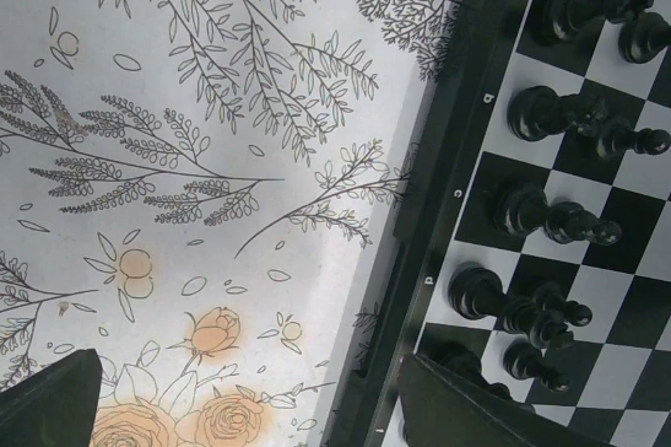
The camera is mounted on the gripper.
Input: Tell me how far the end effector's fingertips are from the pawn at (525, 364).
Output: 12.5cm
